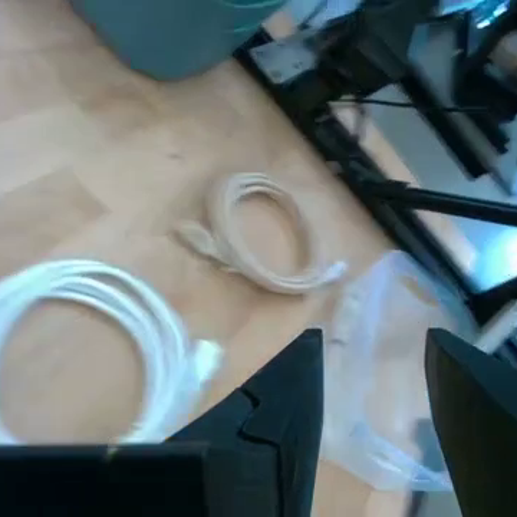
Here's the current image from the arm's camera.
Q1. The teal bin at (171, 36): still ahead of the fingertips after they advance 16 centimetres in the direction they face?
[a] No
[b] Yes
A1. [b]

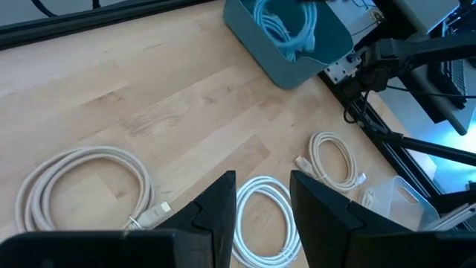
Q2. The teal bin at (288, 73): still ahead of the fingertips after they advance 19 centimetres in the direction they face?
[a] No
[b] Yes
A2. [b]

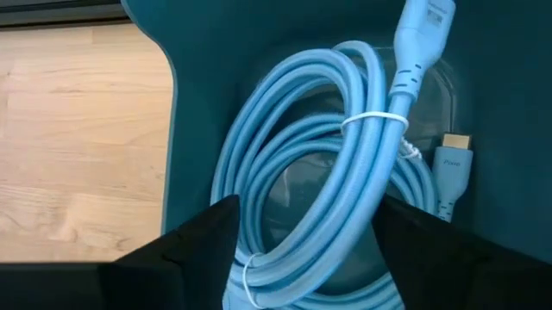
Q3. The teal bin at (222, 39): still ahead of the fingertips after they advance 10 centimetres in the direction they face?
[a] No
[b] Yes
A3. [a]

